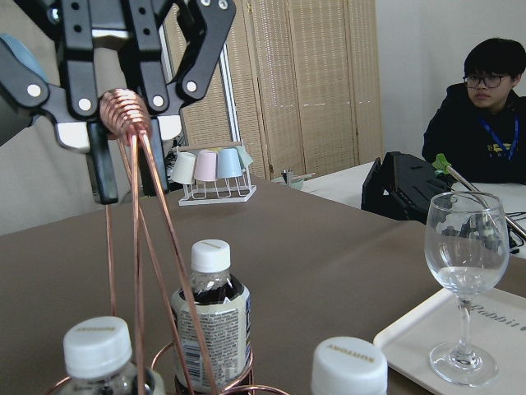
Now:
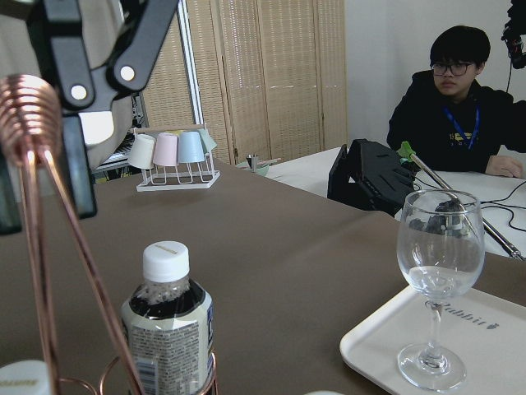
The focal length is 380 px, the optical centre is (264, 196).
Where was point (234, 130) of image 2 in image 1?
[269, 147]
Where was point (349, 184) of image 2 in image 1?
[384, 197]
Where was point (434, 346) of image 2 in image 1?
[465, 344]
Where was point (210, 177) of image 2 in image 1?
[247, 191]
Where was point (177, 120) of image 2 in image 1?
[214, 139]
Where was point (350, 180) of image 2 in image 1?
[384, 193]
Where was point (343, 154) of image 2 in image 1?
[377, 167]
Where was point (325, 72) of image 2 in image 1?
[358, 89]
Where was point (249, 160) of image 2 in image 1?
[284, 175]
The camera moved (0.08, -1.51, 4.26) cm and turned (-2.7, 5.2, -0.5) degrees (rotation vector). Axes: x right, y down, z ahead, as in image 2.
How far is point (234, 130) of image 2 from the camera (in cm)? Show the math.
In image 1: (269, 147)
Lens distortion: small
Corrected for the turn = (269, 147) rotated by (2.7, -5.2, 0.5) degrees = (235, 128)
Parallax in y = 128 - 130 = -2 px, too small to triangulate
Depth by eye ≈ 194.2 cm
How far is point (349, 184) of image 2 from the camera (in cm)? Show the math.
In image 1: (384, 197)
Lens distortion: small
Corrected for the turn = (384, 197) rotated by (2.7, -5.2, 0.5) degrees = (347, 180)
Parallax in y = 180 - 184 = -4 px, too small to triangulate
Depth by eye ≈ 92.9 cm
